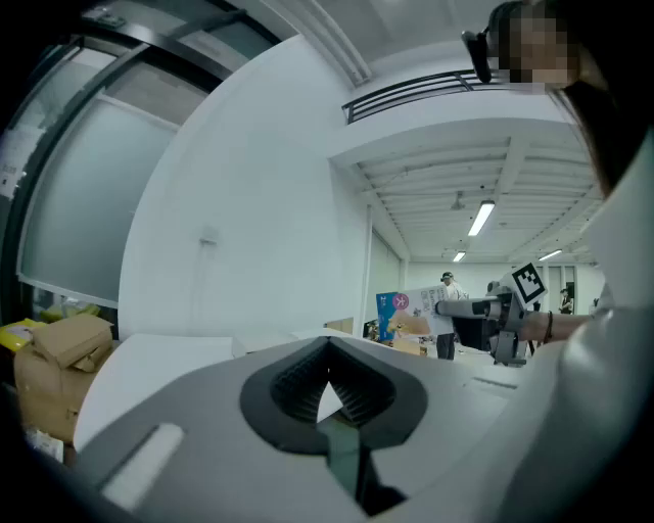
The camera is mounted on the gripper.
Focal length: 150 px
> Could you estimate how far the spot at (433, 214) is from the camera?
8.7 feet
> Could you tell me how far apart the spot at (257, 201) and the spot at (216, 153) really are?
1.2 feet
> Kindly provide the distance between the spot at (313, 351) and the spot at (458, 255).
17.7 feet
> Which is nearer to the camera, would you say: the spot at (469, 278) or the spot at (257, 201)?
the spot at (257, 201)
